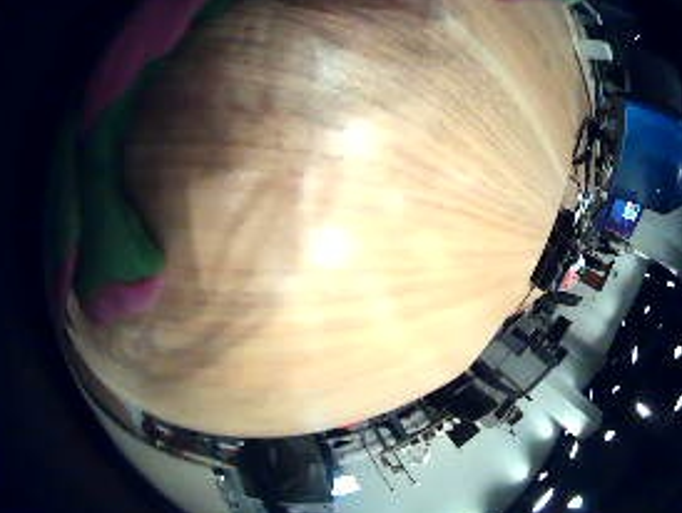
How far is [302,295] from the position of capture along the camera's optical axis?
69 millimetres

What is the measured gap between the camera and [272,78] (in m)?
0.033

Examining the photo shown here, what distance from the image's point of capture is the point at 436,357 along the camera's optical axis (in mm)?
153

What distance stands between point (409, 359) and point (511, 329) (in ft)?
3.530

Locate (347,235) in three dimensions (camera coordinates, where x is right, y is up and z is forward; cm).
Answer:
(0.2, 0.7, 6.2)

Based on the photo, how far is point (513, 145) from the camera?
6.0 centimetres

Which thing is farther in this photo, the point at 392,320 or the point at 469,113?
the point at 392,320

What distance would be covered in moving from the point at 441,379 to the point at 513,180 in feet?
0.883

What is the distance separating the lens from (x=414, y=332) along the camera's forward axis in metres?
0.109

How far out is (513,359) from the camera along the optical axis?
2.360 m

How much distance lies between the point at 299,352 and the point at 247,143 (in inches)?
3.41

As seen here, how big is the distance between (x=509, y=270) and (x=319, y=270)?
16.4cm

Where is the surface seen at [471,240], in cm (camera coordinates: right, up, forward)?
(6.9, 0.6, 8.4)

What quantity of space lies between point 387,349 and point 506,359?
4.365 m

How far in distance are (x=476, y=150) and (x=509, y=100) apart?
4.0 centimetres

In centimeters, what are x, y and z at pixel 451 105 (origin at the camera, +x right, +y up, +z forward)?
(3.8, 5.3, 4.4)

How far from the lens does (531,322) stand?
2548 mm

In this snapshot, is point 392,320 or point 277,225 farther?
point 392,320

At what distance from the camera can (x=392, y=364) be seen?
125 millimetres

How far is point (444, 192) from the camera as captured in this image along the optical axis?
0.207 feet

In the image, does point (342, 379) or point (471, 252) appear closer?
point (471, 252)

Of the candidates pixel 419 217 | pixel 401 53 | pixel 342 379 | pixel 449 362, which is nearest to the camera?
pixel 401 53

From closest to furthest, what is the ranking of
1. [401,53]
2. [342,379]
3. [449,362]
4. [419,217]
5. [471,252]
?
1. [401,53]
2. [419,217]
3. [471,252]
4. [342,379]
5. [449,362]
